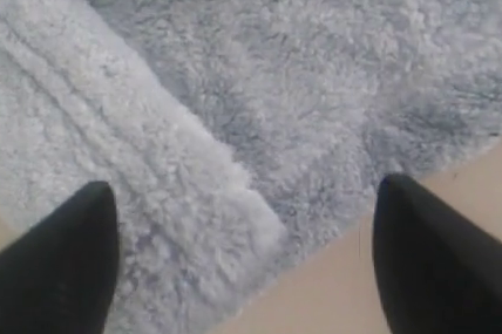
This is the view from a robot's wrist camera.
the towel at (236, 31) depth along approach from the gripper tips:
1.7 inches.
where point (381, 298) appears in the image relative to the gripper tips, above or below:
Below.
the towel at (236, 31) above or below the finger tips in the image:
Above.
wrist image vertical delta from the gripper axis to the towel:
Up: 1.4 inches.
